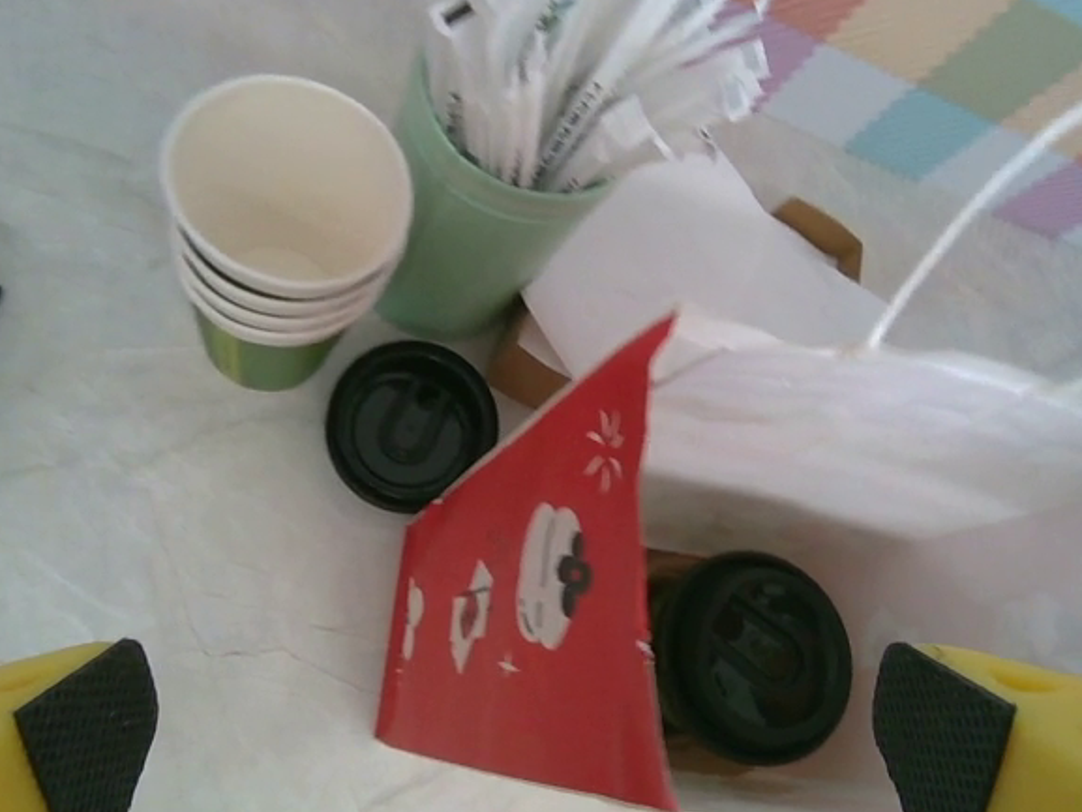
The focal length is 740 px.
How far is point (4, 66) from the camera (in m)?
0.398
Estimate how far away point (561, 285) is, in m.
0.412
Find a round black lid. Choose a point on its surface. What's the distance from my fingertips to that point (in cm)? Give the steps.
Where the fingertips would meet: pixel (515, 684), depth ≈ 9.3 cm
Round black lid: pixel (413, 417), depth ≈ 39.9 cm
Forward = object depth − fingertip depth = 39.9 − 9.3 = 30.6 cm
Right of the fingertips ≈ -5.2 cm
Down from the fingertips ≈ -2.9 cm
Total distance = √(forward² + right² + down²) = √(30.6² + (-5.2)² + (-2.9)²) = 31.2 cm
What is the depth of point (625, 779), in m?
0.148
